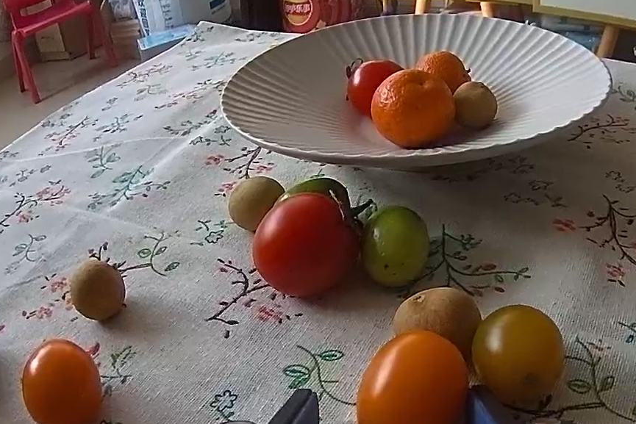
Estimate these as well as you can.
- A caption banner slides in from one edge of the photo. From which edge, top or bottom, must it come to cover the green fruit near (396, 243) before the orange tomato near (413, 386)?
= top
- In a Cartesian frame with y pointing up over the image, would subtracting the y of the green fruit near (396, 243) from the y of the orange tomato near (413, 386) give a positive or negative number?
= negative
